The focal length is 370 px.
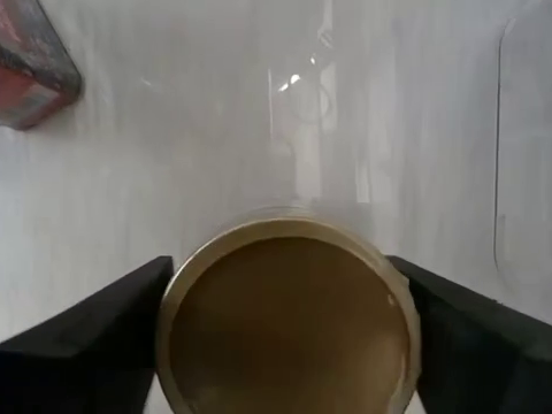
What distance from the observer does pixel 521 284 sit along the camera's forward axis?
0.20 metres

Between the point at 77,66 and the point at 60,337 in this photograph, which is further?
the point at 77,66

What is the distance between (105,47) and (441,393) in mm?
200

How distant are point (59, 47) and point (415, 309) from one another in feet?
0.63

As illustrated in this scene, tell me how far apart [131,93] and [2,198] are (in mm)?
89

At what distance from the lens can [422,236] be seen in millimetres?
194

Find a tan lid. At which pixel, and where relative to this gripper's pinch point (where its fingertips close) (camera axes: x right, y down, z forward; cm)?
(286, 316), offset (0.1, 0.5, -2.6)

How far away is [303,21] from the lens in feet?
0.61

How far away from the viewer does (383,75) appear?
18.8 cm

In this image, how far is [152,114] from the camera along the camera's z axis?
7.33 inches

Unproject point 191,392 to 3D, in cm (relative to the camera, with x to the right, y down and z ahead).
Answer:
(-1.9, 4.2, 8.2)

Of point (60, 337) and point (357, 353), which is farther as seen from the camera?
point (357, 353)

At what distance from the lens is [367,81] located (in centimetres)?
18.8

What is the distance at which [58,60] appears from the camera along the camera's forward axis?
0.17 m

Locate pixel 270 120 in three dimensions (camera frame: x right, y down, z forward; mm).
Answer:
(-3, -44, 188)

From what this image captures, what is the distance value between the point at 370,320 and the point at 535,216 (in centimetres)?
15.6

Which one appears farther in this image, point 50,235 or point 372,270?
point 50,235

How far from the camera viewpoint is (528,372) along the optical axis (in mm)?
60
